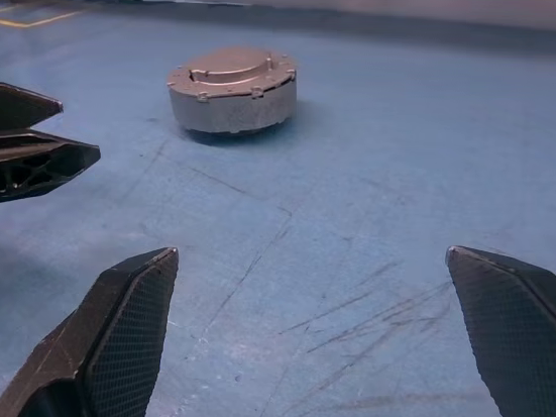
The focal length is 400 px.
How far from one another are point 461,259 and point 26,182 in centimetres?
15.9

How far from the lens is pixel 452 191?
235mm

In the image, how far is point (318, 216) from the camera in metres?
0.219

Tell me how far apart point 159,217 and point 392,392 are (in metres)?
0.147

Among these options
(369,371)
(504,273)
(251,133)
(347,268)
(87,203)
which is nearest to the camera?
(504,273)

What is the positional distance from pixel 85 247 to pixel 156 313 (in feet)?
0.446

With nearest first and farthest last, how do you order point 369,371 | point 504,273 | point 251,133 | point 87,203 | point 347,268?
point 504,273 → point 369,371 → point 347,268 → point 87,203 → point 251,133

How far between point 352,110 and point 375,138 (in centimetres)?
4.8

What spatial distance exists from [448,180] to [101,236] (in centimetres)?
20.4

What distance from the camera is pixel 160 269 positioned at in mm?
91

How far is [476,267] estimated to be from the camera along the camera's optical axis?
9.1 centimetres

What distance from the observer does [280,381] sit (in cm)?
14.5

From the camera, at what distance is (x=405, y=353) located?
152 mm

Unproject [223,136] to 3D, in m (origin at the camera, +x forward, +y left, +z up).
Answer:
(0.293, 0.040, 0.053)

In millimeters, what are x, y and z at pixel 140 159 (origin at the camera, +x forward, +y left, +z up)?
(270, 94, 34)

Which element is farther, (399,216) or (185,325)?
(399,216)

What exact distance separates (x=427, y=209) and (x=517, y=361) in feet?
0.504

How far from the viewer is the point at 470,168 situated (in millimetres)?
255

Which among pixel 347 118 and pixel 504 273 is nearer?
pixel 504 273

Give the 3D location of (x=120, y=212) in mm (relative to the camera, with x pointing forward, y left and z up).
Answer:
(225, 90, -2)

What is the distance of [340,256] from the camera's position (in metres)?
0.194

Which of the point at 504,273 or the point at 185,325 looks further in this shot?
the point at 185,325

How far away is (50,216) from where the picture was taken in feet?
0.728
